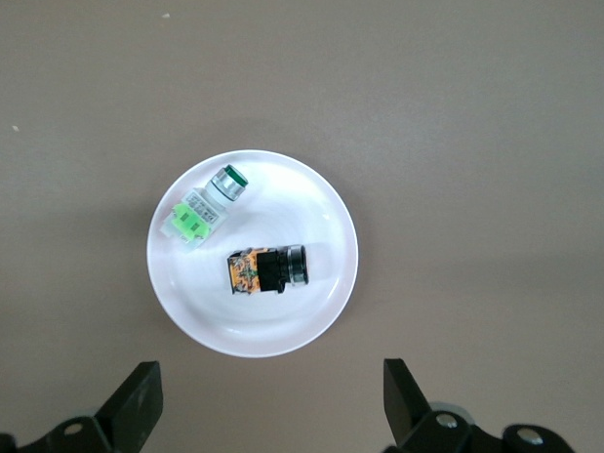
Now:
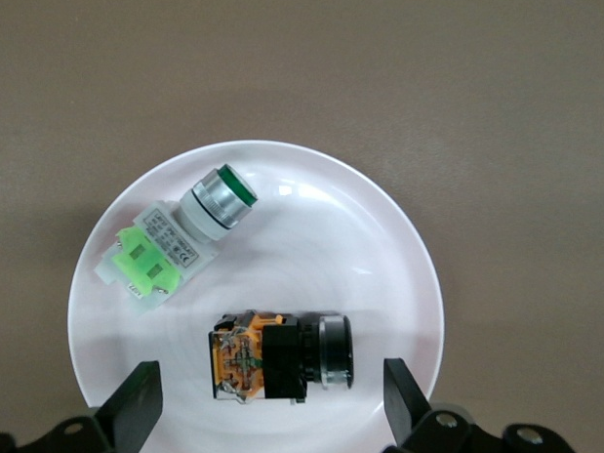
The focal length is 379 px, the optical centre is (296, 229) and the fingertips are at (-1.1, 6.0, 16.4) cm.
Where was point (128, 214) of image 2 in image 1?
[176, 197]
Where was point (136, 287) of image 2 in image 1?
[185, 236]
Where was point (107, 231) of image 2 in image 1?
[165, 207]
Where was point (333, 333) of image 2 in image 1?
[295, 254]
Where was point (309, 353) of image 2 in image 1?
[283, 266]
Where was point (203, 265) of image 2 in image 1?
[221, 221]
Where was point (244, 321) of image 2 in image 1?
[246, 252]
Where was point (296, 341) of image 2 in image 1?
[275, 259]
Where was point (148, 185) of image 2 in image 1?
[186, 180]
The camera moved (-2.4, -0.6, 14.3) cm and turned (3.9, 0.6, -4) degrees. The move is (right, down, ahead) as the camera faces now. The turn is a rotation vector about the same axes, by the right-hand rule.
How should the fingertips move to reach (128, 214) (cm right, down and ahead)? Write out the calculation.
In image 1: (176, 197)
Lens distortion: small
Without the rotation = (176, 197) rotated by (-3.9, -0.6, 4) degrees = (174, 214)
Shift in x = 174 - 128 = 46 px
Pixels from centre = 174 - 296 = -122 px
Depth = (focal length × move right - pixels from centre × move ahead) / shift = (379 × (-2.4) - (-122) × 14.3) / 46 = (-909.6 - (-1744.6)) / 46 = 835 / 46 = 18.2 cm
Right of the camera = (x - centre x) × depth / focal length = (128 - 296) × 18.2 / 379 = -8.1 cm
Down from the camera = (y - centre y) × depth / focal length = (214 - 229) × 18.2 / 379 = -0.7 cm
Offset = (right, down, depth) - fingertips = (-8.1, -0.7, 18.2) - (-1.1, 6.0, 16.4) = (-7.0, -6.7, 1.8) cm
If I closed now, would that point be between the fingertips? no
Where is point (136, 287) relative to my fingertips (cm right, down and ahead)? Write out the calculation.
In image 1: (185, 236)
Lens distortion: small
Without the rotation = (185, 236) rotated by (-3.9, -0.6, 4) degrees = (179, 254)
Shift in x = 179 - 136 = 43 px
Pixels from centre = 179 - 296 = -117 px
Depth = (focal length × move right - pixels from centre × move ahead) / shift = (379 × (-2.4) - (-117) × 14.3) / 43 = (-909.6 - (-1673.1)) / 43 = 763.5 / 43 = 17.8 cm
Right of the camera ≈ -7.6 cm
Down from the camera ≈ 2.8 cm
Offset = (right, down, depth) - fingertips = (-7.6, 2.8, 17.8) - (-1.1, 6.0, 16.4) = (-6.5, -3.2, 1.4) cm
If I closed now, would that point be between the fingertips? no
